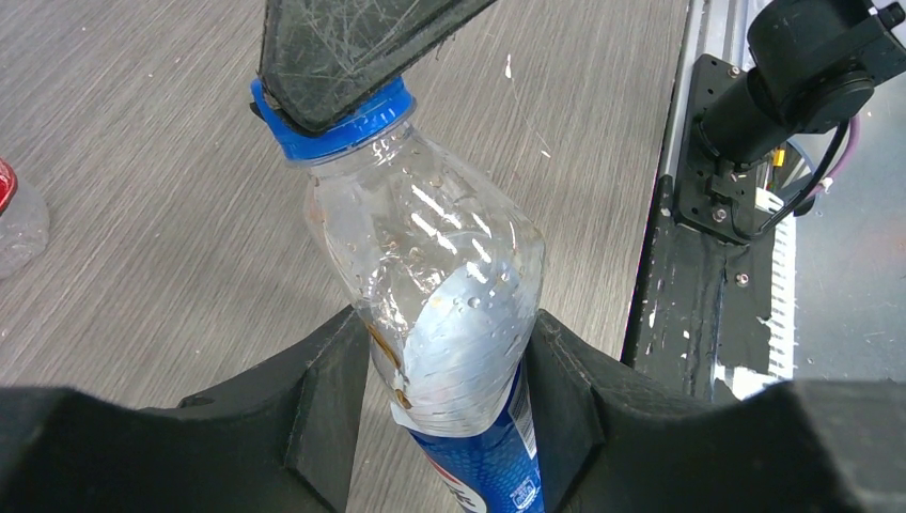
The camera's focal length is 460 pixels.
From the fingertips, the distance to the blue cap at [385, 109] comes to 3 in.
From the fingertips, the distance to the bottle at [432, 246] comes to 2 in.
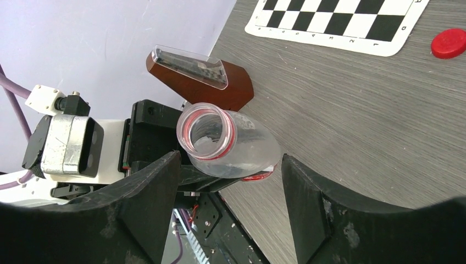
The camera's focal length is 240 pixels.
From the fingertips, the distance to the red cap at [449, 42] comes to 12 in.
